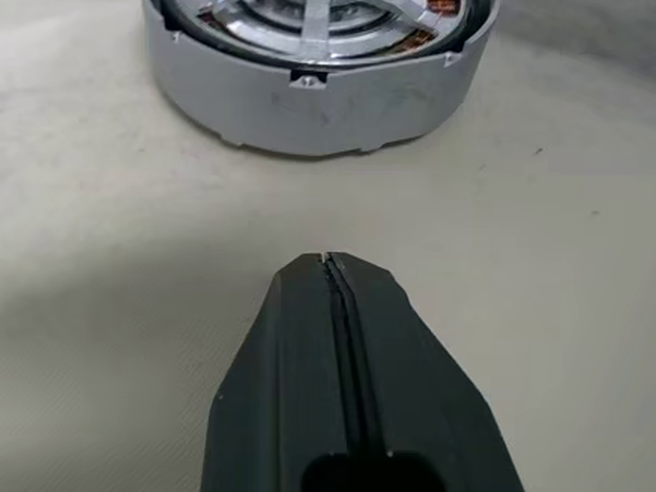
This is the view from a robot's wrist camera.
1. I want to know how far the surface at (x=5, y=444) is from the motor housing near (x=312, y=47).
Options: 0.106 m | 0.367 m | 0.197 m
0.106 m
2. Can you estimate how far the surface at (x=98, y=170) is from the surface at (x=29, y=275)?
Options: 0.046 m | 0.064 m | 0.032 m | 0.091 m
0.032 m
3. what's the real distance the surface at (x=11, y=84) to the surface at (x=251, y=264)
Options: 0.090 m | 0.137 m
0.090 m
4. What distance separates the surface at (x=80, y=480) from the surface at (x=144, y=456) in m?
0.011 m
